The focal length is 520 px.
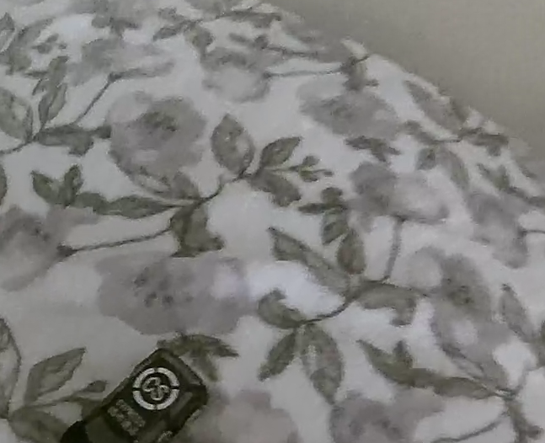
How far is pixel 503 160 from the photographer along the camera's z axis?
384 mm

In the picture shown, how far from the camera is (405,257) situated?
30.0 cm

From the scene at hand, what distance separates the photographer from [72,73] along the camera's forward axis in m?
0.333

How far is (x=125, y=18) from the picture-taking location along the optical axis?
0.381m

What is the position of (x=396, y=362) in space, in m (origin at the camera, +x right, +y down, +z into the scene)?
(0.064, 0.071, 0.254)

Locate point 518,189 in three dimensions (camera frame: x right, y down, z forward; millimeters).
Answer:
(188, -31, 369)

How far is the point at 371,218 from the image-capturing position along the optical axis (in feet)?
1.012

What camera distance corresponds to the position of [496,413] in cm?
24.7

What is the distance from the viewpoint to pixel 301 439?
223mm

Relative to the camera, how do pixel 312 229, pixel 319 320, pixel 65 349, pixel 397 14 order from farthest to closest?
1. pixel 397 14
2. pixel 312 229
3. pixel 319 320
4. pixel 65 349

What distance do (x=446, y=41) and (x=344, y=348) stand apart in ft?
1.002

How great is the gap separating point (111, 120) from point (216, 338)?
0.158m

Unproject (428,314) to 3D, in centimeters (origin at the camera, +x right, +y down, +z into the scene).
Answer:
(8.6, 4.9, 27.5)

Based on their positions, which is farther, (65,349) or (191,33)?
(191,33)

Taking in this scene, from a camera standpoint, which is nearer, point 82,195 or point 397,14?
point 82,195

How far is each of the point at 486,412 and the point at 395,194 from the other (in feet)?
0.481

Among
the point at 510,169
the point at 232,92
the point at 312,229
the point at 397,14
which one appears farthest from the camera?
the point at 397,14

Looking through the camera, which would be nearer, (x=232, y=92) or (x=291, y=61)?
(x=232, y=92)

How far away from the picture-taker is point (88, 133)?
303 mm

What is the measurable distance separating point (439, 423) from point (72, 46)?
347mm

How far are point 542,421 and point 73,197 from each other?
297mm

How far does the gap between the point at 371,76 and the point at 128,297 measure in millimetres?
266

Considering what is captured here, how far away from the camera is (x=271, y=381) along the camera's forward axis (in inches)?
9.34
